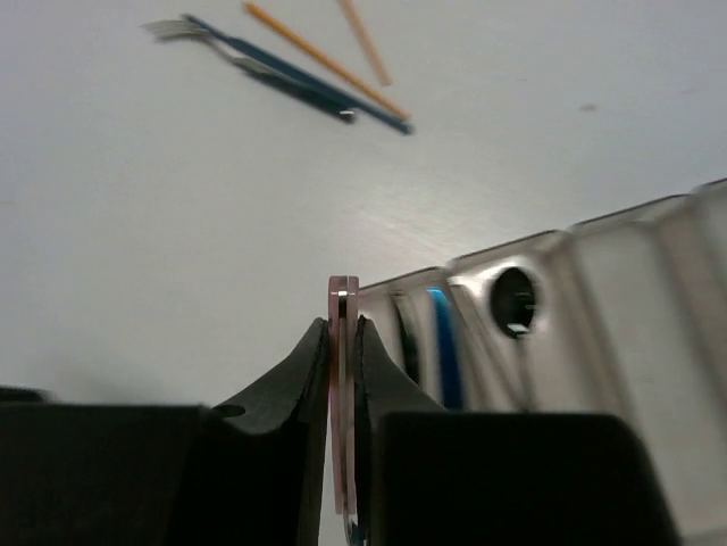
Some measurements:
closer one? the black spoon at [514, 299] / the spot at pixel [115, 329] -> the black spoon at [514, 299]
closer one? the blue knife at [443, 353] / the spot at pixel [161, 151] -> the blue knife at [443, 353]
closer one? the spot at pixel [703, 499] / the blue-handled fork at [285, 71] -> the spot at pixel [703, 499]
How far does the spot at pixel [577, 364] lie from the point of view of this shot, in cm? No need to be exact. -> 33 centimeters
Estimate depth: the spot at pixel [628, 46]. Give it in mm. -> 345 millimeters
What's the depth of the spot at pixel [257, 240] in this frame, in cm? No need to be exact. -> 38 centimeters
